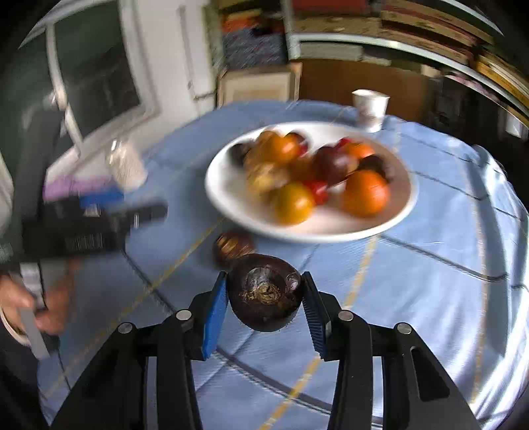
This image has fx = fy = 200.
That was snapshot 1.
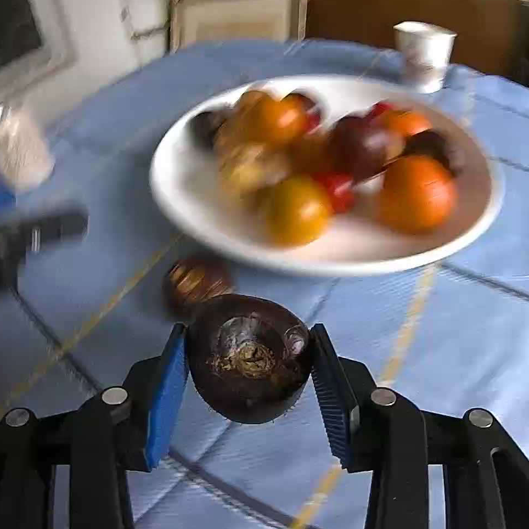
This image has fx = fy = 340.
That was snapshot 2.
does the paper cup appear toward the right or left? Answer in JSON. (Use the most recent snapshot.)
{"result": "right"}
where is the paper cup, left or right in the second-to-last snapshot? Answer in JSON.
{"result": "right"}
